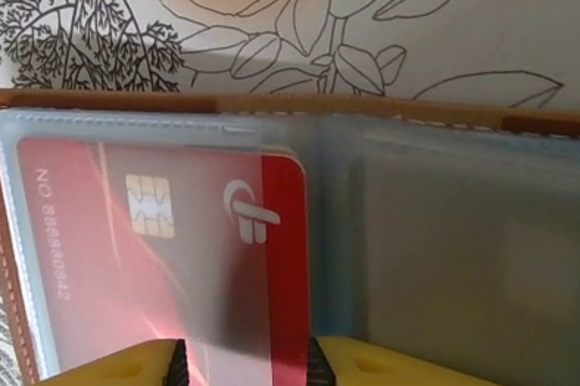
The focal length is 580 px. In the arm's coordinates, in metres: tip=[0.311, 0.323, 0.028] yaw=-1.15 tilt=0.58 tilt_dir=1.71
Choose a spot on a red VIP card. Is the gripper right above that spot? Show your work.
Red VIP card: pixel (164, 240)
Going straight down, the gripper lands at: (255, 356)
Error right in the picture ≈ -0.016 m
Error up in the picture ≈ 0.017 m
Picture right, in the arm's axes = (cos(yaw), sin(yaw)) = (cos(-1.15), sin(-1.15)) = (0.408, -0.913)
Picture up, in the arm's axes = (-sin(yaw), cos(yaw)) = (0.913, 0.408)
Move = error right × picture right + error up × picture up = -0.016 × (0.408, -0.913) + 0.017 × (0.913, 0.408) = (0.009, 0.022) m
Target = tip + move = (0.311, 0.323) + (0.009, 0.022) = (0.320, 0.345) m
Distance to move = √(0.009² + 0.022²) = 0.024 m
Lined up (within 0.02 m)? 0.024 ≥ 0.02, so no
